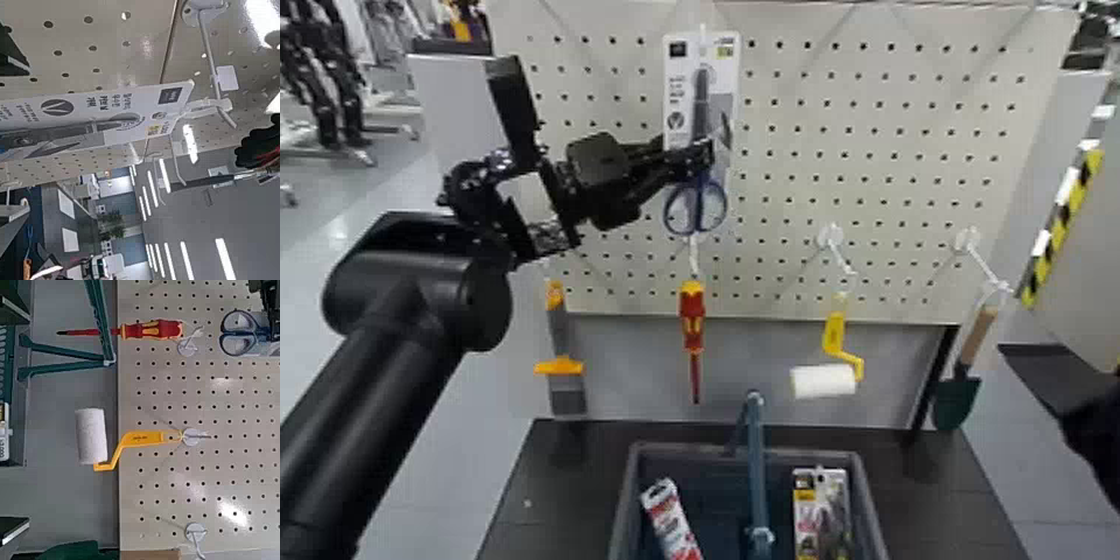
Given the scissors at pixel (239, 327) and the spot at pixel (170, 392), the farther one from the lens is the spot at pixel (170, 392).
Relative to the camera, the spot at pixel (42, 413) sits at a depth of 507 mm.
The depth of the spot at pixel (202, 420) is 480 mm.
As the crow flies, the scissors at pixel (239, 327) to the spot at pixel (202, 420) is 177 mm.
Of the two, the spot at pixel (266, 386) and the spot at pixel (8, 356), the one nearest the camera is the spot at pixel (8, 356).
